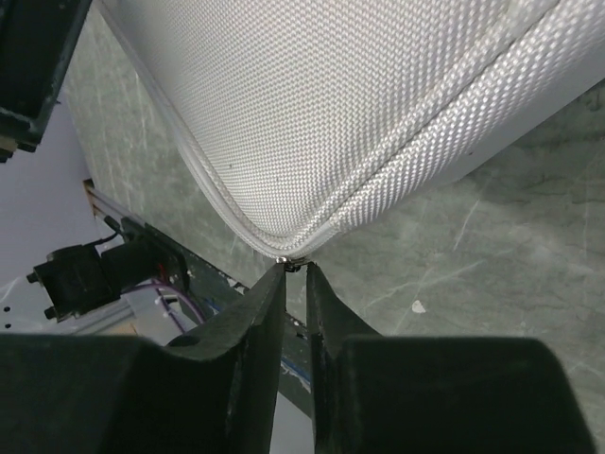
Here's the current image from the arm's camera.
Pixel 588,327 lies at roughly 0.158 metres from the camera.
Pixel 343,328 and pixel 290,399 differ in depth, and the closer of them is pixel 343,328.
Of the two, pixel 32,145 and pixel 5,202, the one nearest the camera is pixel 32,145.
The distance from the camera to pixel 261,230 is 0.144 metres.
